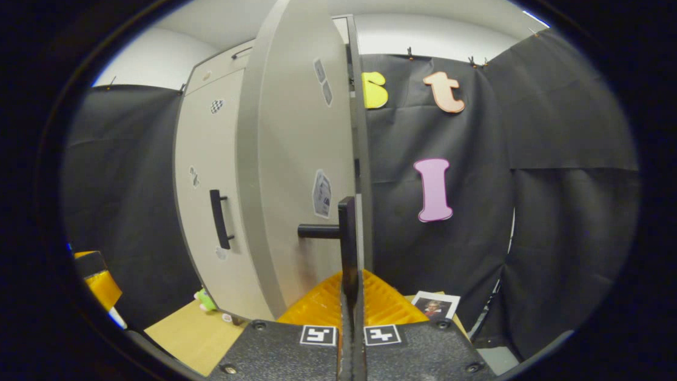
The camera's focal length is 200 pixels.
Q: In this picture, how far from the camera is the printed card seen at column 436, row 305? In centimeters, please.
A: Roughly 50.5 cm.
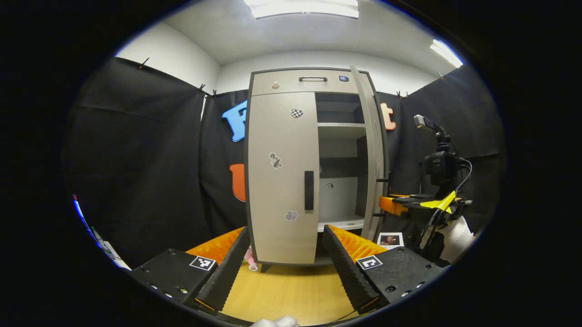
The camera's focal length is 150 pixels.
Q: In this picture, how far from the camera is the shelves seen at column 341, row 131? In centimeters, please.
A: Roughly 55.1 cm.
